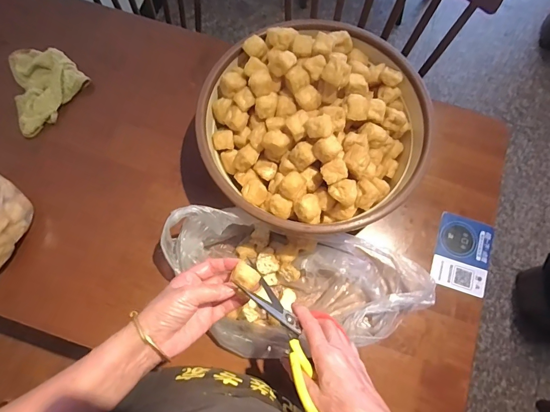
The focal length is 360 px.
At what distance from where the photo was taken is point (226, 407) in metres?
0.32

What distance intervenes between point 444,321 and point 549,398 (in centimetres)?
109.1

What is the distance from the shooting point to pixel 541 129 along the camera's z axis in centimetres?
156.2

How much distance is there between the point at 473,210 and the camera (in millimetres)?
628

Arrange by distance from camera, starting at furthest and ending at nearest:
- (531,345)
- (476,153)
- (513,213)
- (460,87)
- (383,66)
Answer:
1. (460,87)
2. (513,213)
3. (531,345)
4. (476,153)
5. (383,66)

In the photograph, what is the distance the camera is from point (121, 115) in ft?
2.22

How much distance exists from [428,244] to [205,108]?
0.42 metres

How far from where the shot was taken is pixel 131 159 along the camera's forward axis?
2.163 feet

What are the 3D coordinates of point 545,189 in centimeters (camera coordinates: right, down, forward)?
(110.9, -6.7, 149.2)

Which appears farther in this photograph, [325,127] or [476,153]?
[476,153]

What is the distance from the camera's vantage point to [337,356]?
0.39 m

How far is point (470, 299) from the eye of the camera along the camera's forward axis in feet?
1.92

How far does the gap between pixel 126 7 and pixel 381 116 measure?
864 millimetres

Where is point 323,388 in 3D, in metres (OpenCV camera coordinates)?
(0.050, 0.185, 0.370)

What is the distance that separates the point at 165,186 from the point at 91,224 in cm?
14.3

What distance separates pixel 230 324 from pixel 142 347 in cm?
18.2

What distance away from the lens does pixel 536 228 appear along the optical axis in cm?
144.8

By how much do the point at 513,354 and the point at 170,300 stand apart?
142.2cm

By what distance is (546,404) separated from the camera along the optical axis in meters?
1.25

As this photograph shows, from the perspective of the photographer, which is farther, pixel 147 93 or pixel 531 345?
pixel 531 345

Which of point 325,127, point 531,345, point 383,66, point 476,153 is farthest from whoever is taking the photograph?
point 531,345

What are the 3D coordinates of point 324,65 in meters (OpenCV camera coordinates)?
(0.071, -0.200, 0.521)

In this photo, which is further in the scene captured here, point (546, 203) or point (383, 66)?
point (546, 203)
